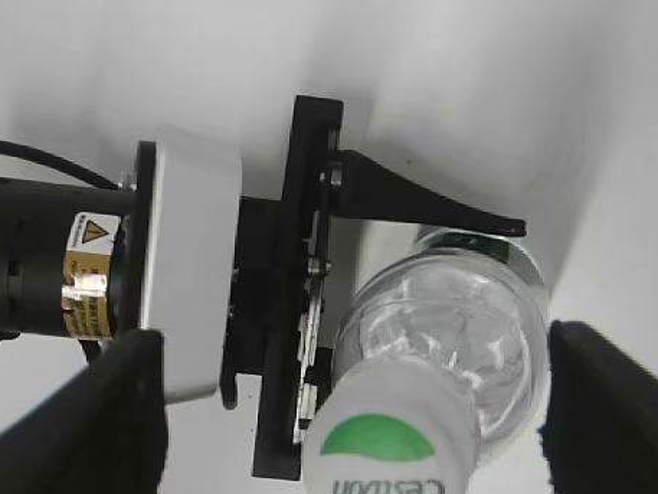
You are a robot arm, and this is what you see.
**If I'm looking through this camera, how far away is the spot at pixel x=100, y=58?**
approximately 13.2 in

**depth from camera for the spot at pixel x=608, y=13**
approximately 10.5 in

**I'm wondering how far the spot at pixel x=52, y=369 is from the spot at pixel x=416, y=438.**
approximately 11.4 in

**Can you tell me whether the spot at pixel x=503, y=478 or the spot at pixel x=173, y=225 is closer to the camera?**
the spot at pixel x=173, y=225

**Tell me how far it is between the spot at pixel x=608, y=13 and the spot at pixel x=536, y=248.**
approximately 3.7 in

